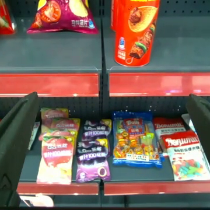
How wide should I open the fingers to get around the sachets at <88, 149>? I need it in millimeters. 114
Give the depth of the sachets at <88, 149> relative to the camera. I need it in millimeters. 681
